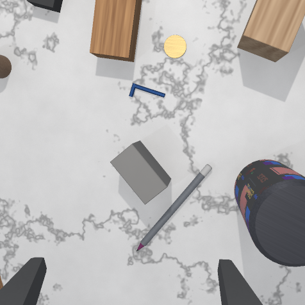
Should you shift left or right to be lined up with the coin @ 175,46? right
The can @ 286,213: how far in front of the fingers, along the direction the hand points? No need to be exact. 4 inches
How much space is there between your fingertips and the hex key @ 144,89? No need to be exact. 10 inches
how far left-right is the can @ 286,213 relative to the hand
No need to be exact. right: 4 inches
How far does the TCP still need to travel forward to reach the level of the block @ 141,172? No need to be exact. 7 inches
